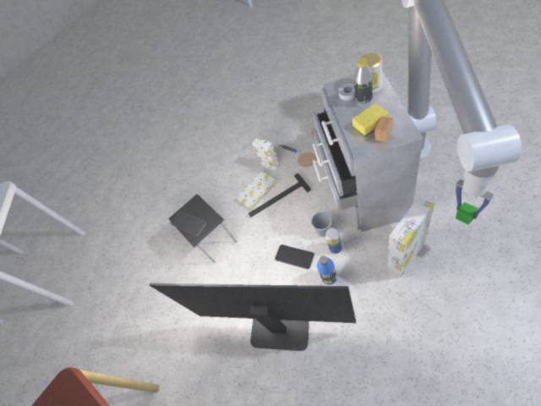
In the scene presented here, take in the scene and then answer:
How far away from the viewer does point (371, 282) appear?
1.311 m

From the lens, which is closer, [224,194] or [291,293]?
[291,293]

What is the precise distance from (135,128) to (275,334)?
159.8 cm

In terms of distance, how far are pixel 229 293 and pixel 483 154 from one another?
768 millimetres

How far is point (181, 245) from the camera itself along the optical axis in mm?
1629

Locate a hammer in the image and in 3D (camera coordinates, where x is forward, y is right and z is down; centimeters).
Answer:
(282, 194), at (160.4, 5.7, -3.7)

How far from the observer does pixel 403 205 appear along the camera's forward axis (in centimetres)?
131.4

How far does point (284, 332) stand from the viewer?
1.267 meters

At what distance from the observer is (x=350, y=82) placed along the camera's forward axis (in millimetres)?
1223

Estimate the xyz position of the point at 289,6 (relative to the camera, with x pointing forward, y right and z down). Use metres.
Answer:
(2.501, 0.138, -1.424)

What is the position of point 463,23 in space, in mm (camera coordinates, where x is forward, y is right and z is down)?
(1933, 1082, -1006)

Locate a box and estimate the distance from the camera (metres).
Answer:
[409, 236], 1.066 metres

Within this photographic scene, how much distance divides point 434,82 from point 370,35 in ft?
1.864

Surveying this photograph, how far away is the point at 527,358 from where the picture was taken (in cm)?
106.6

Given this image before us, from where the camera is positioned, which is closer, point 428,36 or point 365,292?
point 428,36

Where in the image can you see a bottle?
[363, 84]

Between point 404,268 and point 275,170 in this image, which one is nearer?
point 404,268

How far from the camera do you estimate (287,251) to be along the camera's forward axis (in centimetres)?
146.0

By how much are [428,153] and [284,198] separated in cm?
67.2

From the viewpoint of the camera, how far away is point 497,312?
3.778ft
